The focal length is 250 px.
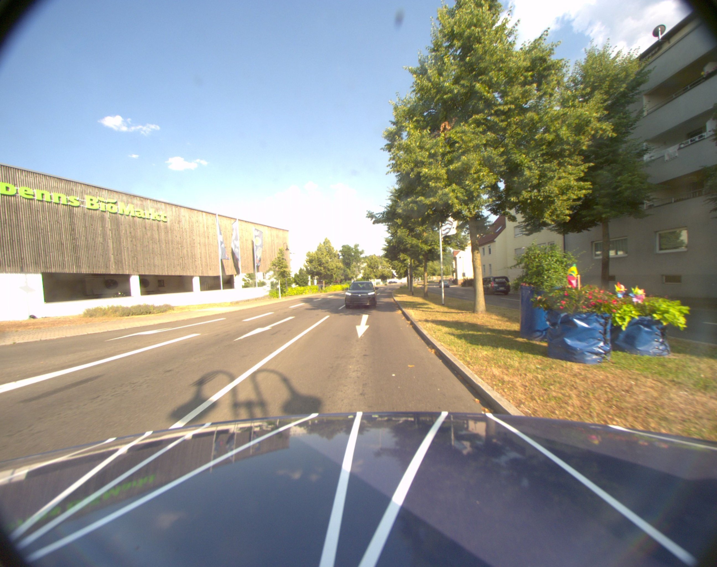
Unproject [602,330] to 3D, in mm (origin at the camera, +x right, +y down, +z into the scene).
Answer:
(3589, 648, 3733)

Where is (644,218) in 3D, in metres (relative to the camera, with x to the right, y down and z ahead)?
(15.21, -3.61, 13.48)

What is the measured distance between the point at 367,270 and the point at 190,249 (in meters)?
55.1

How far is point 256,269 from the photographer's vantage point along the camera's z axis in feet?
87.7

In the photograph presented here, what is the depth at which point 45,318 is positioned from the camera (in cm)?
1441

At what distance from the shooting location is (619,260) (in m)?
17.1

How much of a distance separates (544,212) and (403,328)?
5.70m

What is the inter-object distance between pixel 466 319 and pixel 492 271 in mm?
31549

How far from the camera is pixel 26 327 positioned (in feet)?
36.0

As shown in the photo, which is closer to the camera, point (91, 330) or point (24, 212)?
point (91, 330)

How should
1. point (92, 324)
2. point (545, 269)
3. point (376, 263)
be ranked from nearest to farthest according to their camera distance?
point (545, 269)
point (92, 324)
point (376, 263)

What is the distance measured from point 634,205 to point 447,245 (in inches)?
395

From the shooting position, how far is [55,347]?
7.67 metres

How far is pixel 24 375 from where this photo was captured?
16.9ft

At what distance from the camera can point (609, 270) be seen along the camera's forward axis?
58.7ft

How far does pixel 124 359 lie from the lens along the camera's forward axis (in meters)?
6.09

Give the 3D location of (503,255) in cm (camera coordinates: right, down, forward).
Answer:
(1968, -419, 3465)

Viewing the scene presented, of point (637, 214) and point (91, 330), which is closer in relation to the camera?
point (91, 330)

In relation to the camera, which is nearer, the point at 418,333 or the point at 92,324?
the point at 418,333

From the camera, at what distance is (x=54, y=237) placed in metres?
14.7

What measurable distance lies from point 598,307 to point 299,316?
11324mm

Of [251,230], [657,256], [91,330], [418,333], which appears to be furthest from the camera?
[251,230]

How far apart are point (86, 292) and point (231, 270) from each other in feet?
34.9
